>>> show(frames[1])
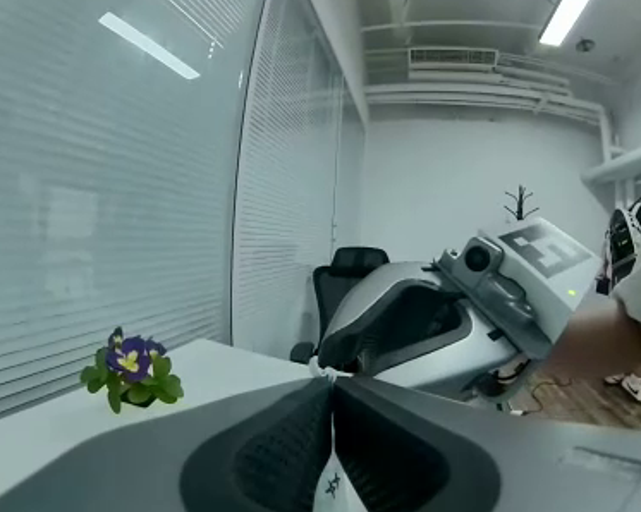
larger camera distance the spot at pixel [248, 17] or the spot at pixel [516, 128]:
The spot at pixel [516, 128].
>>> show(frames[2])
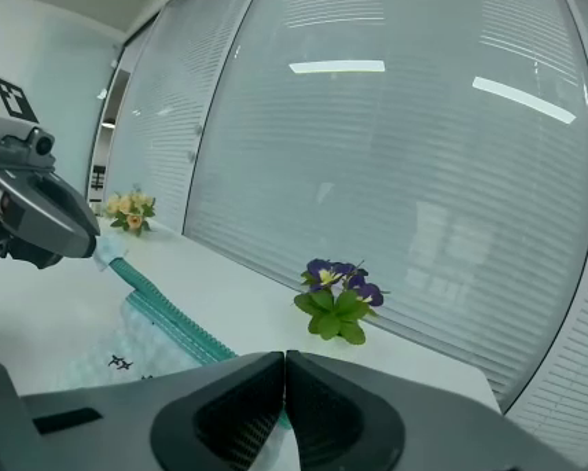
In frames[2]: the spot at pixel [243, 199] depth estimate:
0.57m.
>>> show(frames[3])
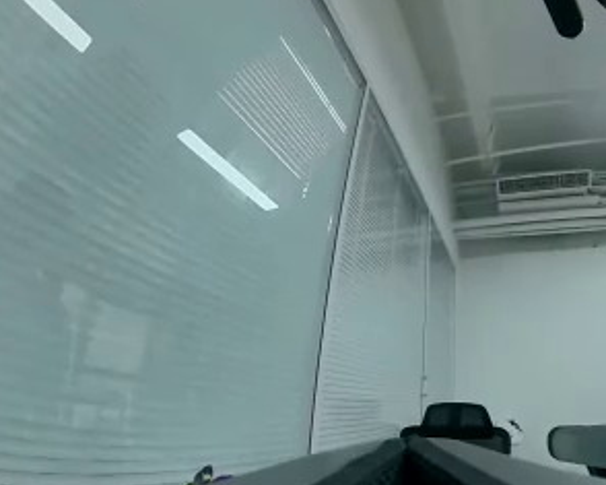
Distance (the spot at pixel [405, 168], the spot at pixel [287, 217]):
1.13m.
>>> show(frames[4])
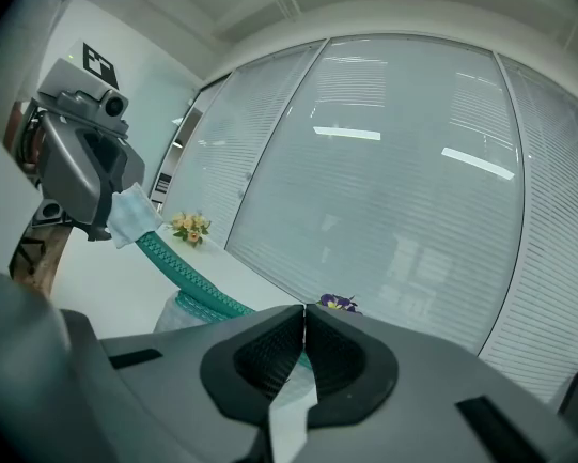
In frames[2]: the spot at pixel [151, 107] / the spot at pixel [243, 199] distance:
0.83m.
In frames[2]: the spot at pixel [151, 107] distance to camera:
0.83m.
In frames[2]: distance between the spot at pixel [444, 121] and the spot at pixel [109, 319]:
0.67m.
